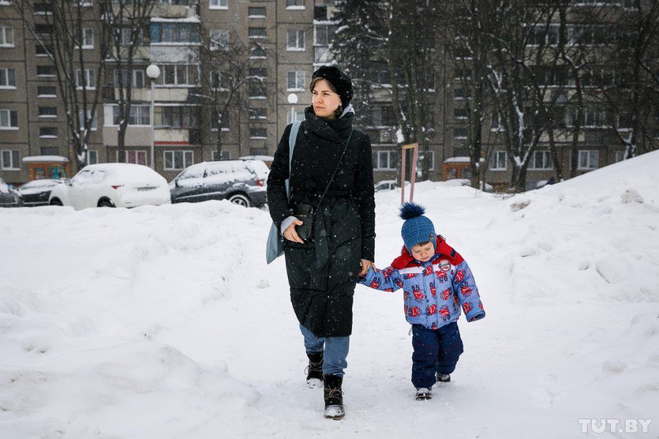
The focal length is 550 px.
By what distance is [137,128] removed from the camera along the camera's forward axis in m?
45.3

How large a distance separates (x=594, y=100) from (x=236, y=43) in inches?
1105

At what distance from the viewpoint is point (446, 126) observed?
4806cm

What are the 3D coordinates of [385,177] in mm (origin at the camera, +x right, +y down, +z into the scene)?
(4959, -3783, 49062)

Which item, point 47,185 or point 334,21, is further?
point 334,21

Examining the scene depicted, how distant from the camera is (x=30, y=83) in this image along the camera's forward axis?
157ft

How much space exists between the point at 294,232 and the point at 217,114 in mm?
44272

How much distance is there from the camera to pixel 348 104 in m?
3.55

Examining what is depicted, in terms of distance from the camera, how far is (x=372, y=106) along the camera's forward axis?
124ft

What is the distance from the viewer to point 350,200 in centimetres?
346

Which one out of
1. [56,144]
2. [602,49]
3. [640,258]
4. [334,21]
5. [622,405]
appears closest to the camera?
[622,405]

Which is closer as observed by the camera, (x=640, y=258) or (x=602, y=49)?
(x=640, y=258)

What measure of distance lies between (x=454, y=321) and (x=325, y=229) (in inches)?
42.0

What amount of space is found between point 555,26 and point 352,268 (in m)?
44.3

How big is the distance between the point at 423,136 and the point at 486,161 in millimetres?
8180

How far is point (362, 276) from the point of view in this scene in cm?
349

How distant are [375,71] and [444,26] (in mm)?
13094

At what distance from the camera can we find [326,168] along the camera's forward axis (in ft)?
11.1

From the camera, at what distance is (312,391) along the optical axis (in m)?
3.67

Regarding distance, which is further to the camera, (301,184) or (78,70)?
(78,70)

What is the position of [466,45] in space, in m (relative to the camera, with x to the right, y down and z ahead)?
(5.81, -7.38, 23.41)

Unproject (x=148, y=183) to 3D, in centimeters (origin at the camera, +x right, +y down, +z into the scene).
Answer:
(-501, -100, 1530)

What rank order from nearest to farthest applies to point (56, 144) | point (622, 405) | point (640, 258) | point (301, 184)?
point (622, 405), point (301, 184), point (640, 258), point (56, 144)
